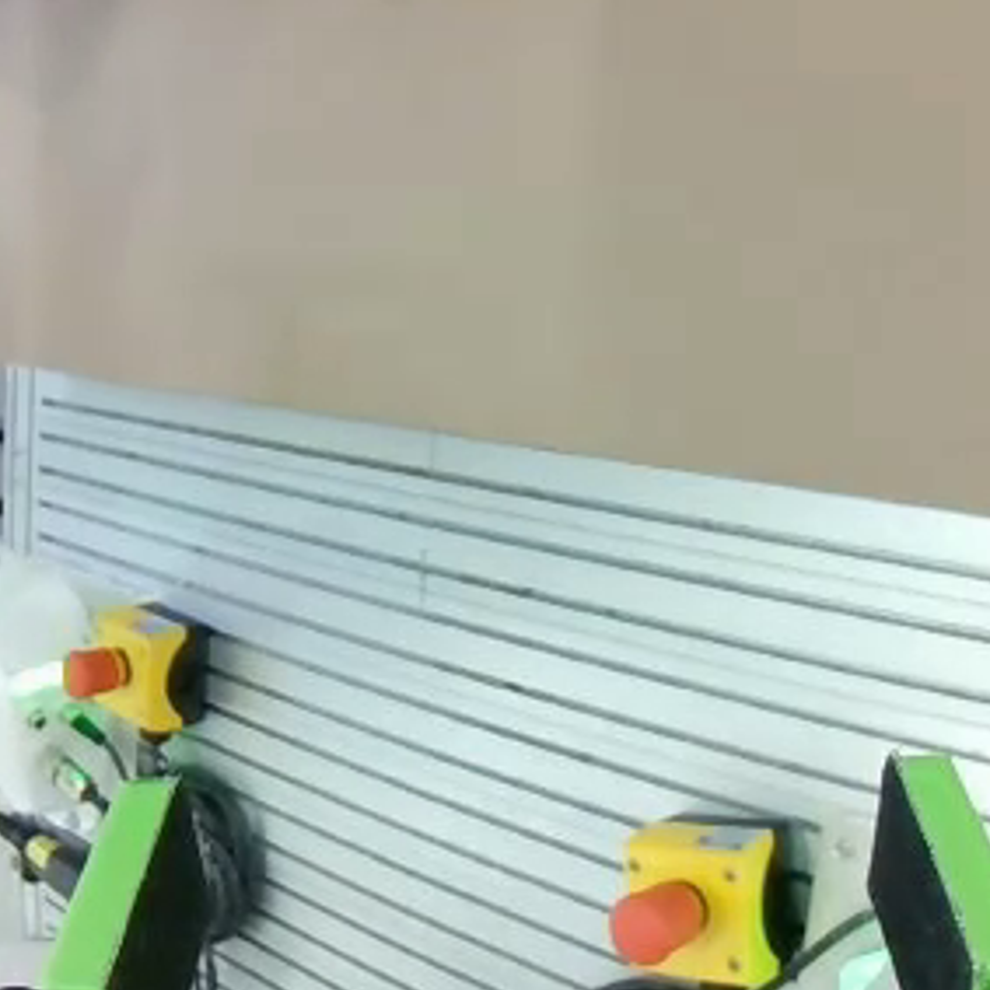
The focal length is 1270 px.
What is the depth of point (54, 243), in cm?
80.4
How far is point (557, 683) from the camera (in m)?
0.741
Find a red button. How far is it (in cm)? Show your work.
Location: (652, 918)
Edge pixels: (612, 944), (700, 900)
Size in the image = √((700 − 612)² + (944 − 900)²) = 98 px
True size ≈ 4.9 cm
Distance from the camera = focal length × true size ÷ size in the image = 1270 × 4.9 ÷ 98 = 63.5 cm
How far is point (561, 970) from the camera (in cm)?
75.3
